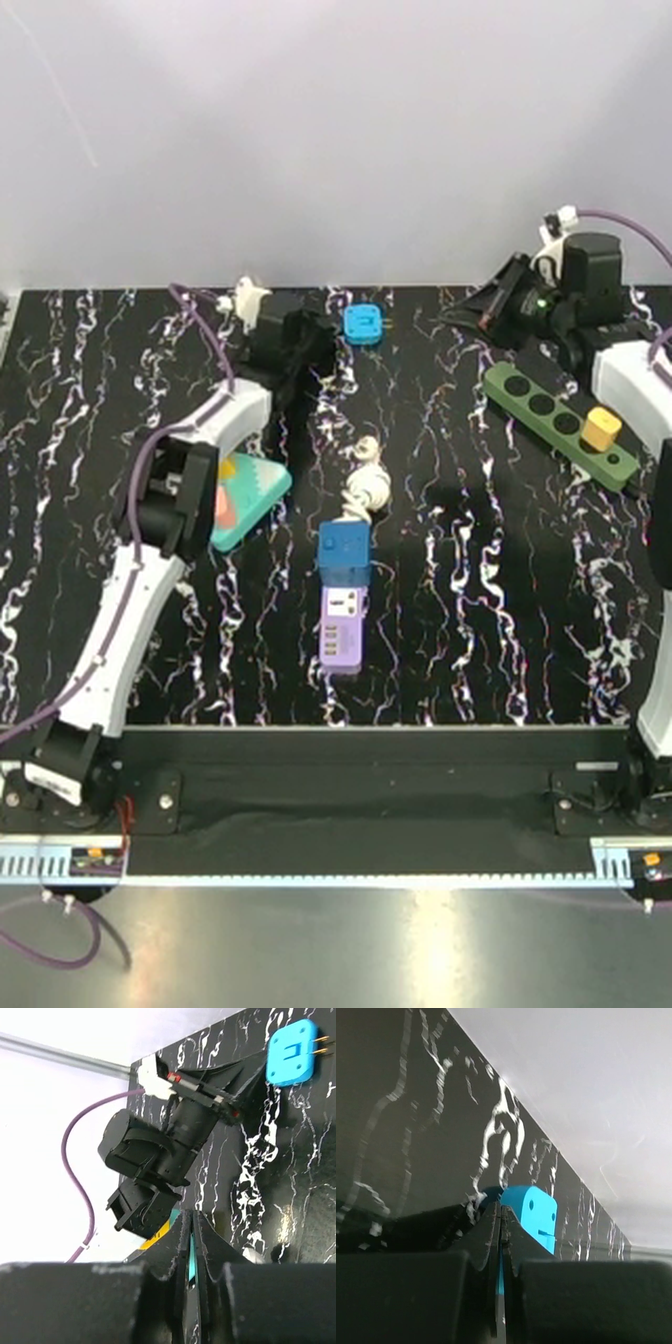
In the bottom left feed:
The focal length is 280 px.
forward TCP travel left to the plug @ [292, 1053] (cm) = 22.7
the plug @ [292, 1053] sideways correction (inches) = right 4.5
